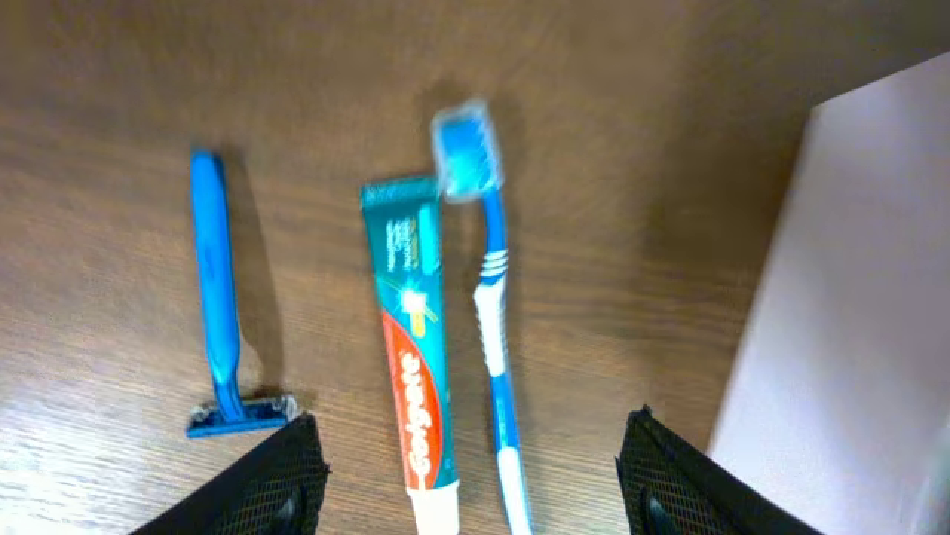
Input: To widen the gap between the toothpaste tube at column 413, row 378 and the blue razor at column 215, row 303 by nudging only the blue razor at column 215, row 303, which side of the blue razor at column 215, row 303 do you touch, right or left, in the camera's view?
Output: right
Input: Which way should the blue razor at column 215, row 303 be pushed to move it toward the middle of the photo, right or left?
Output: right
